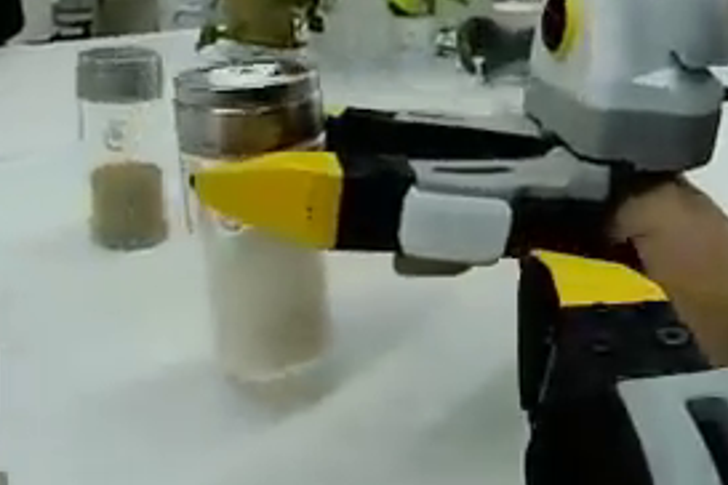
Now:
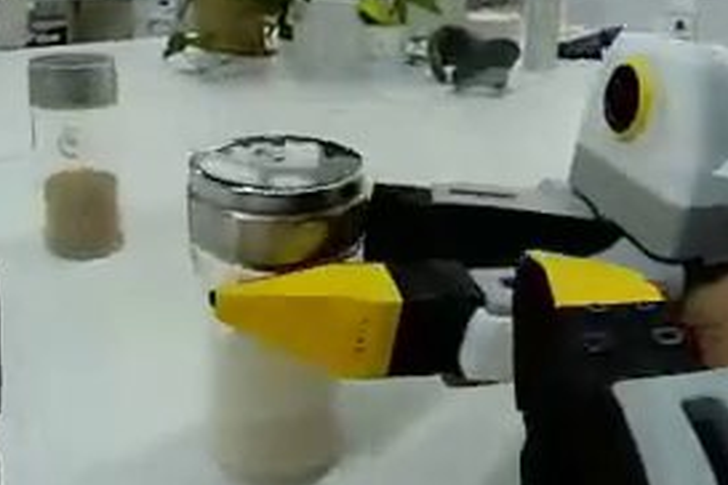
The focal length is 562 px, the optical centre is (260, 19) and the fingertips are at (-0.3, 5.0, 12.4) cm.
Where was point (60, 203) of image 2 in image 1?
[105, 195]
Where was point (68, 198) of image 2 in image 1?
[113, 189]
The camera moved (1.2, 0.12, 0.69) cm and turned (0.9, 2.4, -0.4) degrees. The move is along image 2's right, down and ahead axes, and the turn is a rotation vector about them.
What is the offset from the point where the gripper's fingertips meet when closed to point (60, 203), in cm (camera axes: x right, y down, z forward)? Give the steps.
In image 1: (105, 195)
Lens distortion: too large to triangulate
Depth by eye ≈ 30.6 cm
Right of the camera ≈ -11.9 cm
Down from the camera ≈ 11.0 cm
Offset = (right, down, depth) - fingertips = (-11.9, 11.0, 30.6) - (-0.3, 5.0, 12.4) = (-11.6, 6.0, 18.2) cm
Would the fingertips close on that exact spot? no
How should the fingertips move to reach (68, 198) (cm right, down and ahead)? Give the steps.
In image 1: (113, 189)
Lens distortion: too large to triangulate
Depth by eye ≈ 30.5 cm
Right of the camera ≈ -11.3 cm
Down from the camera ≈ 10.6 cm
Offset = (right, down, depth) - fingertips = (-11.3, 10.6, 30.5) - (-0.3, 5.0, 12.4) = (-11.0, 5.6, 18.1) cm
Would the fingertips close on that exact spot? no
